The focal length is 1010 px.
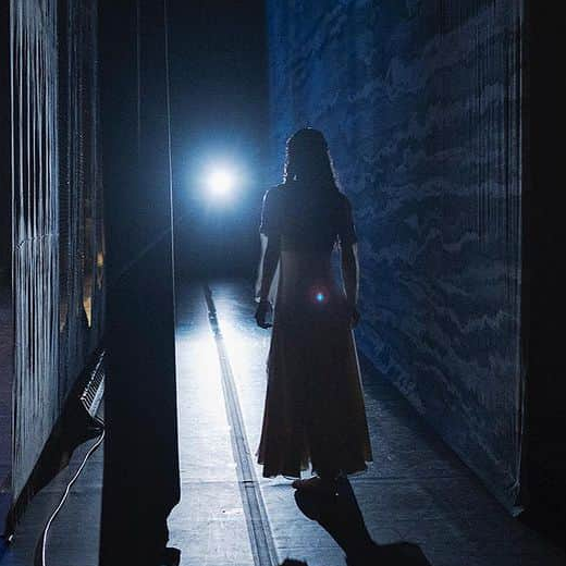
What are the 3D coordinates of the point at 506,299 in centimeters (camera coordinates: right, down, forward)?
(102, 8, 460)

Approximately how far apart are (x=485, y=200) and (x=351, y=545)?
1848mm

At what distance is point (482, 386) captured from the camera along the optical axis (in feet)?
16.8

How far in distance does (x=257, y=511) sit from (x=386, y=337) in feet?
12.9

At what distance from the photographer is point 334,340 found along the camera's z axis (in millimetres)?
4754

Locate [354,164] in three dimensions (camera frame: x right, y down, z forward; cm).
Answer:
(68, -112, 954)

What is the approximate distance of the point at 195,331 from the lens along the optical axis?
1171 cm

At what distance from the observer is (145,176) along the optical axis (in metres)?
3.25

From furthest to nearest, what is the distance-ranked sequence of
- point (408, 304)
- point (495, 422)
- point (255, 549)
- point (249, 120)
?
1. point (249, 120)
2. point (408, 304)
3. point (495, 422)
4. point (255, 549)

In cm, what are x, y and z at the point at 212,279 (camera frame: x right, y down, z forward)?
(-143, -8, 2041)

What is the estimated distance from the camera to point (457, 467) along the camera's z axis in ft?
17.8

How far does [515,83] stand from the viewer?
4.41m

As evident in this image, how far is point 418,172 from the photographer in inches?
265

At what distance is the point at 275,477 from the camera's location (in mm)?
5118

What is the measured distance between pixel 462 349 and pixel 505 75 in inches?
65.5

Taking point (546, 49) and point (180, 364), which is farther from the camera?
point (180, 364)

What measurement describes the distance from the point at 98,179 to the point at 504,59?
14.4 feet

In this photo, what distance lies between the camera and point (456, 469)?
17.6 feet

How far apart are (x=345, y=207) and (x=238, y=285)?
45.7 ft

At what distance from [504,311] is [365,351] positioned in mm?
5128

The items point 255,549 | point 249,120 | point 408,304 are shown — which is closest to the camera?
point 255,549

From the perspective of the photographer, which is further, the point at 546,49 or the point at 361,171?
the point at 361,171
